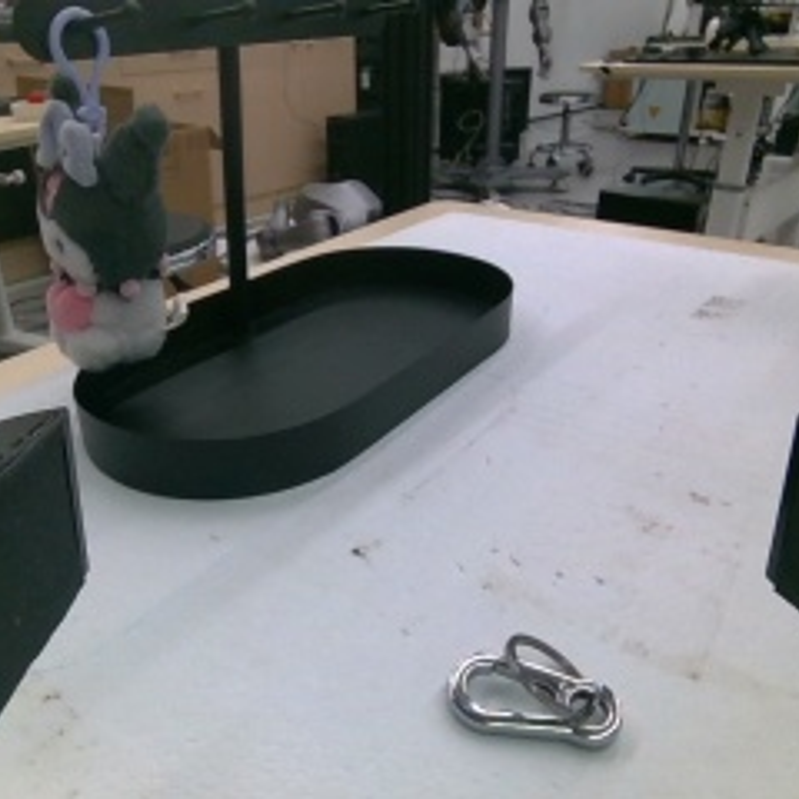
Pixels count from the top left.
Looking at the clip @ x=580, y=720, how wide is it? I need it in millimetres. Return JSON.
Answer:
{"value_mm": 46}
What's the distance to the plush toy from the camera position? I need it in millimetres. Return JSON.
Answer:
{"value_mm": 301}
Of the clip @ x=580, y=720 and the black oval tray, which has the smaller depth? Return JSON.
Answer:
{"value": "clip"}
